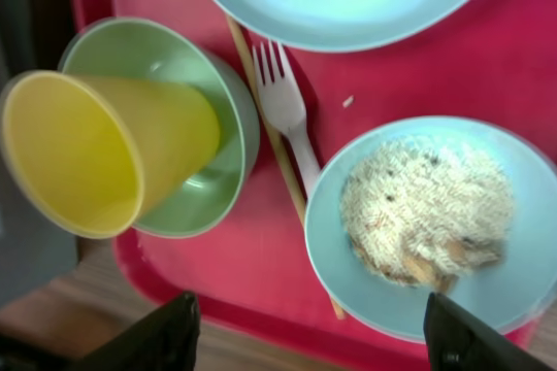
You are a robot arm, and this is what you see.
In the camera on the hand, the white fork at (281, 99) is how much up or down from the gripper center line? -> 3.6cm up.
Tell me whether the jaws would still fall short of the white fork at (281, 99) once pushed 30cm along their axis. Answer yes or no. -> No.
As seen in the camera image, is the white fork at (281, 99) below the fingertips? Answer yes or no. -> No.
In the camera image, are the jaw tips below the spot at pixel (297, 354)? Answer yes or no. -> No.
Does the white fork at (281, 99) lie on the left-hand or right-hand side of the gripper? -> Left.
